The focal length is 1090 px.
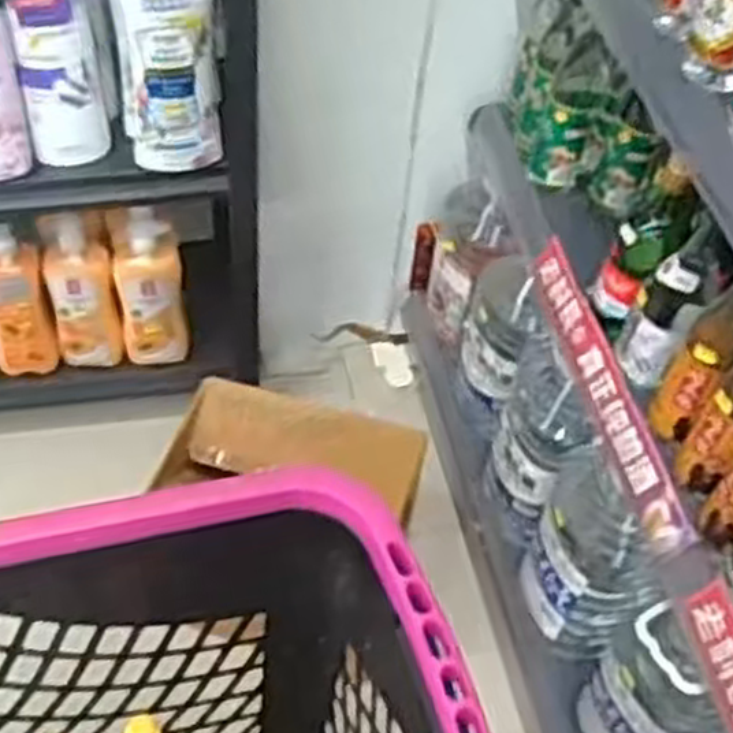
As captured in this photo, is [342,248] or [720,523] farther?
[342,248]

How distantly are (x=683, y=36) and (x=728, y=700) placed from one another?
589mm

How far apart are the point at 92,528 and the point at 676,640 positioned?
23.09 inches

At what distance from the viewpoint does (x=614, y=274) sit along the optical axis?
3.894 feet

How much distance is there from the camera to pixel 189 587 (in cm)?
87.9

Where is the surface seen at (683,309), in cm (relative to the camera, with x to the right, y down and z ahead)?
(31.0, -5.6, 110.8)

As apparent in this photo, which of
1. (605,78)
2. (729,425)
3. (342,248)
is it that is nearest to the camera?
(729,425)

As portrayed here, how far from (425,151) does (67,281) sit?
0.549 metres

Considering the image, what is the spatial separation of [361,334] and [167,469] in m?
0.533

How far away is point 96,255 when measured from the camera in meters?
1.488

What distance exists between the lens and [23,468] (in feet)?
4.716

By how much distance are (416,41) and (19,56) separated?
1.720ft

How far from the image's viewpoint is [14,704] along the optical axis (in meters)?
0.859

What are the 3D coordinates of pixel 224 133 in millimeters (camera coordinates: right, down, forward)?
(-177, -288, 1337)

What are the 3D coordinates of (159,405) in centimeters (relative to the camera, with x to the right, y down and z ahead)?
(-33.7, 6.3, 173.7)

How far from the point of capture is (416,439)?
4.620 feet

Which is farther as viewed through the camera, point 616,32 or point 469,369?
point 469,369

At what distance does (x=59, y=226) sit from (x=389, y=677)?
888mm

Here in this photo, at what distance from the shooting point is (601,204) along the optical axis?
1355 mm

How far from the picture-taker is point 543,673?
53.48 inches

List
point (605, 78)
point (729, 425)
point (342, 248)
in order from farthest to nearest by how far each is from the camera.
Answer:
point (342, 248) → point (605, 78) → point (729, 425)

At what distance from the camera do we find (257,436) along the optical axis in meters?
1.432
